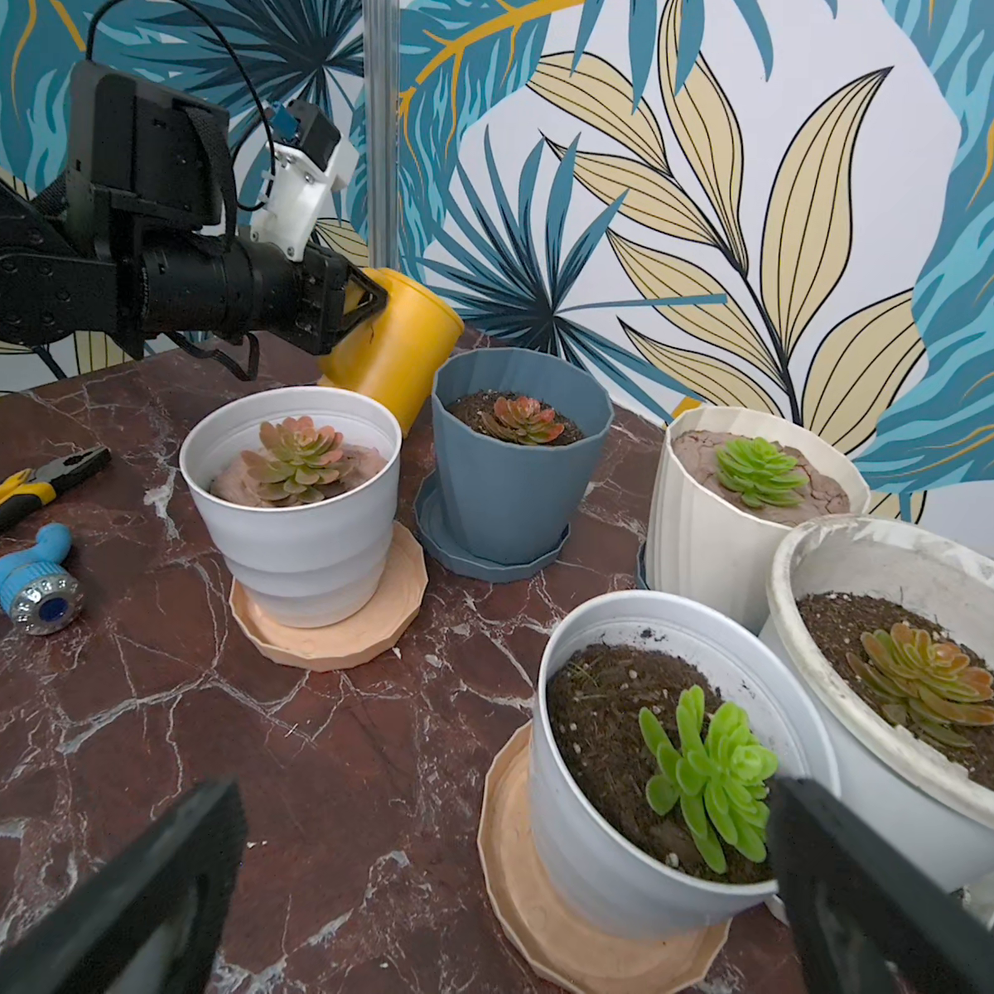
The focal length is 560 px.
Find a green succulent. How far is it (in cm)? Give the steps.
Pixel: (713, 778)
Edge pixels: (646, 784), (772, 774)
Span in the image = √((772 − 646)² + (784 − 774)²) = 126 px
Actual span ≈ 5.8 cm
Distance from the camera = focal length × actual span ÷ span in the image = 560 × 5.8 ÷ 126 = 25.8 cm
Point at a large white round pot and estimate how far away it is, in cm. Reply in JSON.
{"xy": [962, 830], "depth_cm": 23.4}
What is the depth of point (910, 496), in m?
0.549
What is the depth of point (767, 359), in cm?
59.2
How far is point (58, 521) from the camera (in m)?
0.489
